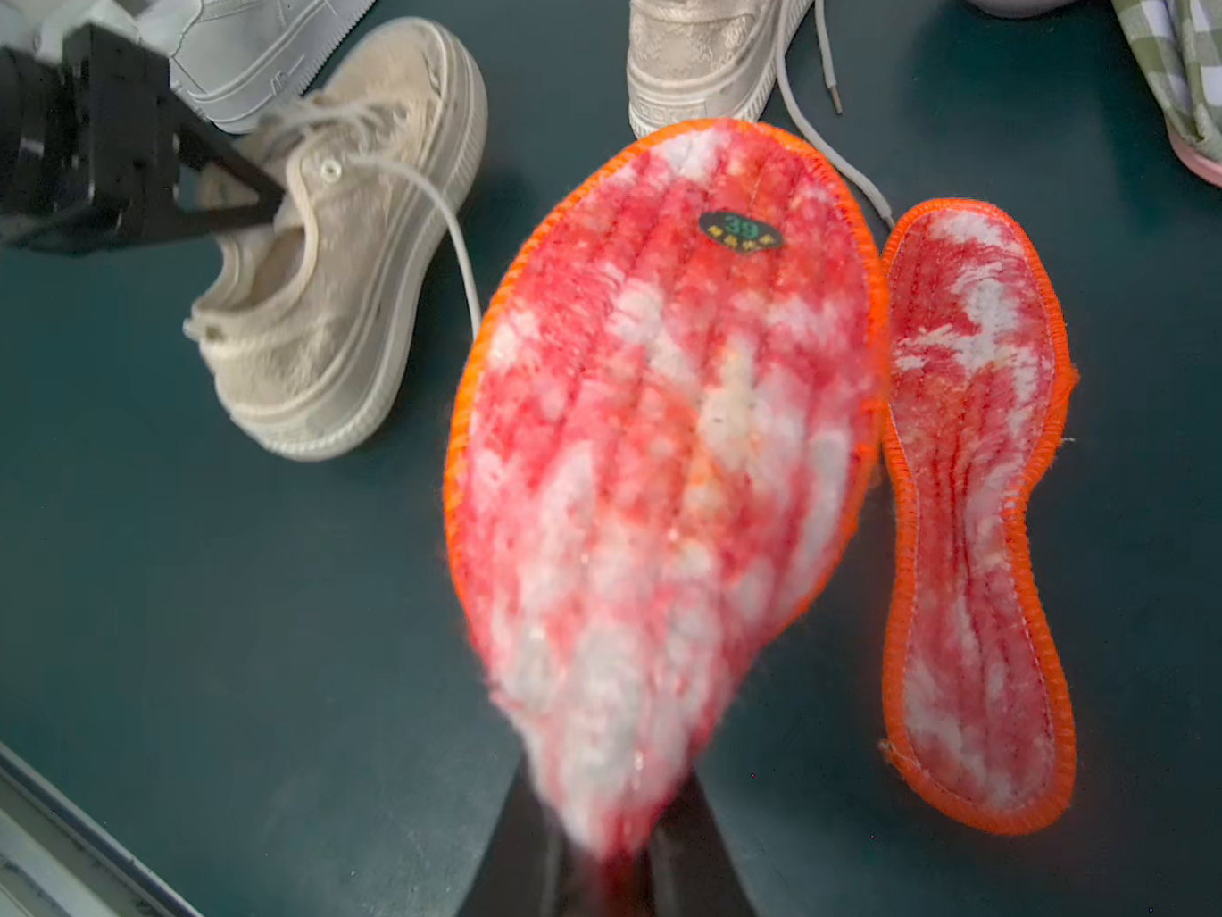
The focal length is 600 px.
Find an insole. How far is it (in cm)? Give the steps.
Position in the image: (983, 372)
Edge pixels: (979, 203), (979, 828)
Apparent span = 828 − 203 = 625 px
Actual span ≈ 24.2 cm
Distance from the camera = focal length × actual span / apparent span = 600 × 24.2 / 625 = 23.2 cm
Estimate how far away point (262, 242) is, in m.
0.278
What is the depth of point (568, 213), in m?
0.115
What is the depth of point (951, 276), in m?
0.277
